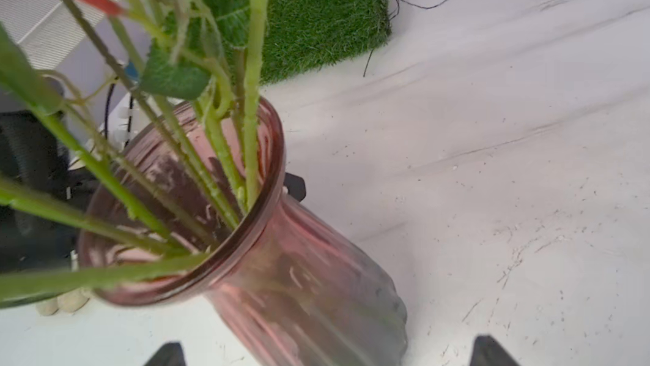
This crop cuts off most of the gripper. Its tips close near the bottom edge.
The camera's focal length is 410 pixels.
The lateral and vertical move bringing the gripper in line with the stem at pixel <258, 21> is 0.02 m to the left and 0.06 m up.
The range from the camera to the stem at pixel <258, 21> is 0.14 m.
